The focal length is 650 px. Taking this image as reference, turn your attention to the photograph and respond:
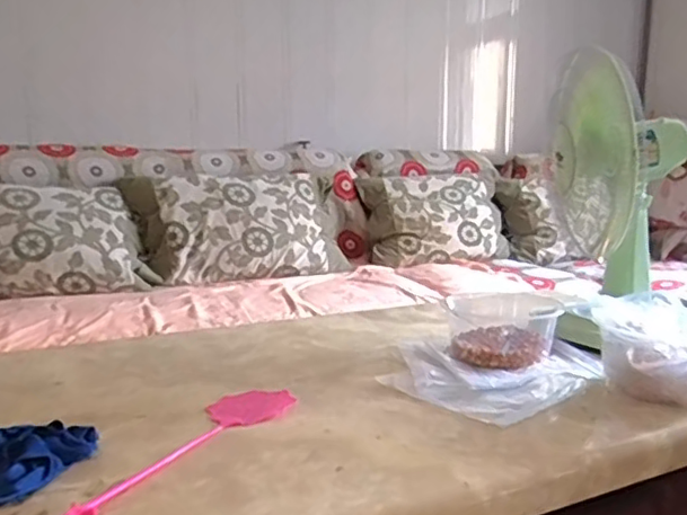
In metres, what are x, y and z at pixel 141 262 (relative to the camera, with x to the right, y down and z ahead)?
(-0.700, 0.018, 2.351)

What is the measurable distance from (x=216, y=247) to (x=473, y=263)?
3.460 feet

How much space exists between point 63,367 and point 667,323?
1036 millimetres

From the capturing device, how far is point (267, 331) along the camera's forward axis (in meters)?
1.424

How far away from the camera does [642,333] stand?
3.293 feet

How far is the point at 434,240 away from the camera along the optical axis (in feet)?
9.239

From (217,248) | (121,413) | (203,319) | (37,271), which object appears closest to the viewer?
(121,413)

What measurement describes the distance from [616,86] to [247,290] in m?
1.394

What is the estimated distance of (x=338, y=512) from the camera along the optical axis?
700 mm

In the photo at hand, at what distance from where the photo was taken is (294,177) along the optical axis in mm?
2773

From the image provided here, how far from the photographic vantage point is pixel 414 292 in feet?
7.583

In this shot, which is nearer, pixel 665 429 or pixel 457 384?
pixel 665 429

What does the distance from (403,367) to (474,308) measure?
0.449 meters

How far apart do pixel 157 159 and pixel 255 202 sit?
1.400 ft

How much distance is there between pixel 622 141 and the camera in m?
1.269

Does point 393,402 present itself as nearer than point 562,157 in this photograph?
Yes

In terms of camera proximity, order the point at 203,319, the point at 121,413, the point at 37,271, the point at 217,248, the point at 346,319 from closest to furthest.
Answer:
the point at 121,413 < the point at 346,319 < the point at 203,319 < the point at 37,271 < the point at 217,248

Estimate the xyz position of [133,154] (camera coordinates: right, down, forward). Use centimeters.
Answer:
(-81.0, -39.7, 264.3)

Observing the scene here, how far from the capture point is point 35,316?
6.329ft

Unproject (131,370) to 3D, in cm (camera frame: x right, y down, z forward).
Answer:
(-37.3, 20.1, 118.5)

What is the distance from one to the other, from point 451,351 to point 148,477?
0.619 meters

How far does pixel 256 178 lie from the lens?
8.821 feet

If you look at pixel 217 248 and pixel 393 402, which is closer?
pixel 393 402
